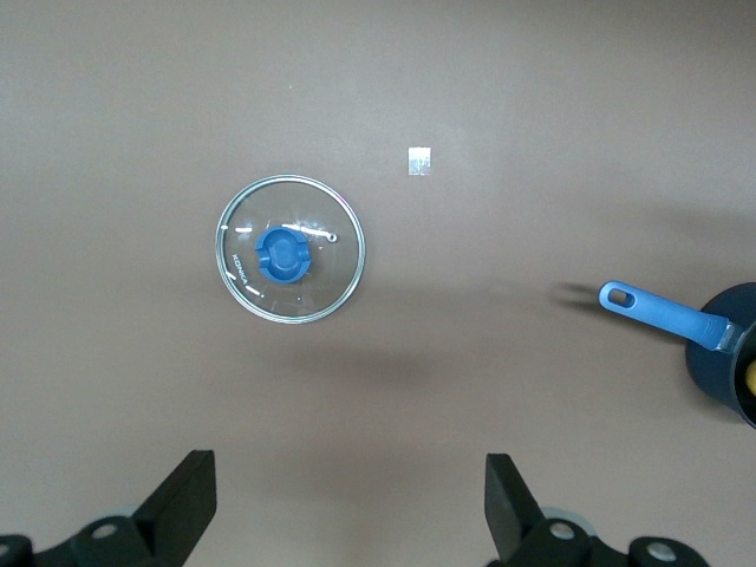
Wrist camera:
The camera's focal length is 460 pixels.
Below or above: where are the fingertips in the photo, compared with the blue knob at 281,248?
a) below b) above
a
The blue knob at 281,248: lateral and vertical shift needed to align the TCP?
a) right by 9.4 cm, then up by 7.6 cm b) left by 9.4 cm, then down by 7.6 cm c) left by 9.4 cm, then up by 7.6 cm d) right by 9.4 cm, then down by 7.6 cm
c
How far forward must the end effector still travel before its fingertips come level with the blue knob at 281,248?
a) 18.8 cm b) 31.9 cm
b
